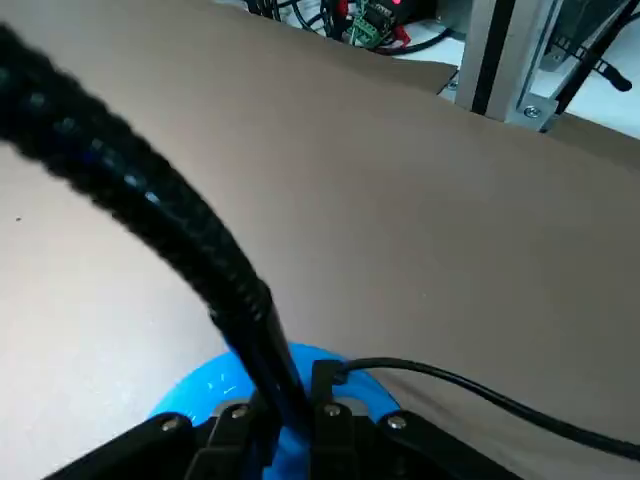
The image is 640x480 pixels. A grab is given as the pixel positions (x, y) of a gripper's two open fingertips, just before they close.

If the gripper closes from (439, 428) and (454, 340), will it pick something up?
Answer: Yes

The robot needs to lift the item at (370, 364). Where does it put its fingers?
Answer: [[464, 425], [474, 359]]

